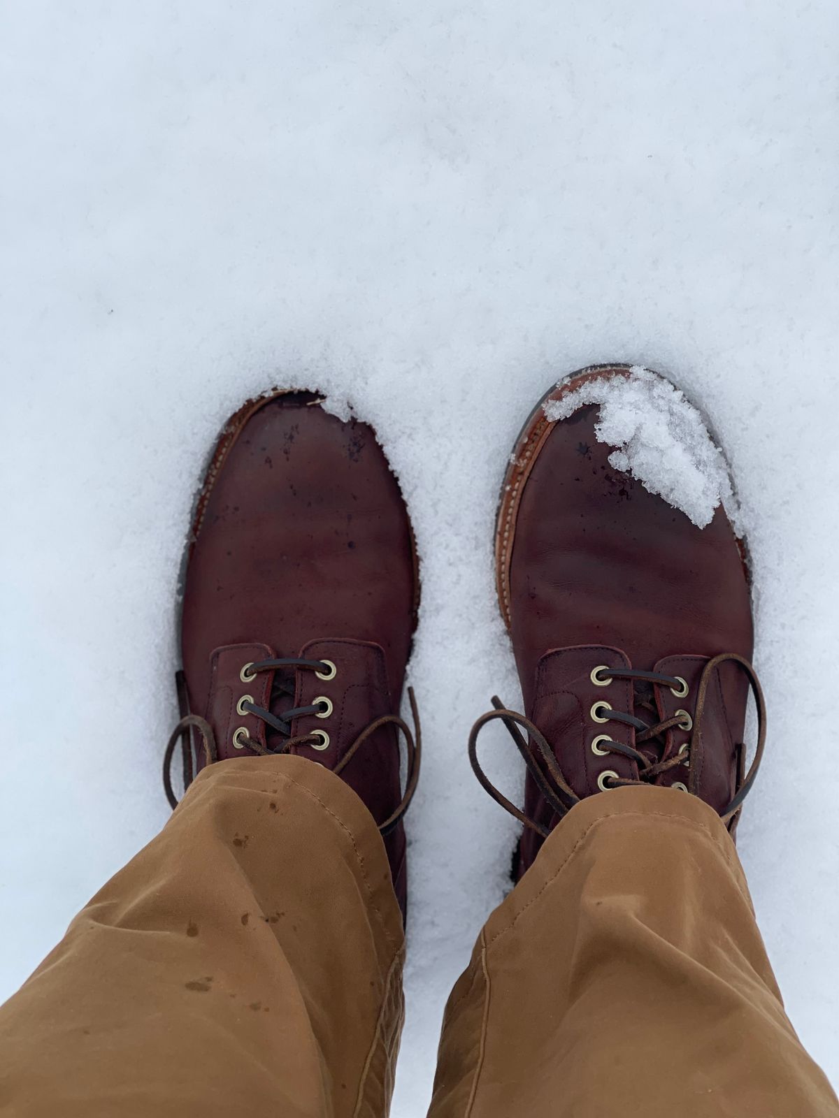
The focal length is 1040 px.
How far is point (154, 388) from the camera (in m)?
0.473
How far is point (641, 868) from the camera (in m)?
0.343
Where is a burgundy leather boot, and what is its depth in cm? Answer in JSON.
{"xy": [299, 606], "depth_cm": 46.8}
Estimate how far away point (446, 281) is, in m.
0.457
